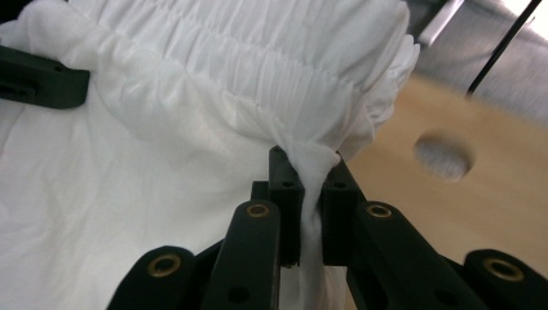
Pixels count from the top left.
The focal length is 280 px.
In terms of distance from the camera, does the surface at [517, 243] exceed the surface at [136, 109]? Yes
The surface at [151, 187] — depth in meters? Around 0.123 m
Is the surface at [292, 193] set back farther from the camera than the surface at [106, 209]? No
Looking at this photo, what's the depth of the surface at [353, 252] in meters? Around 0.076 m
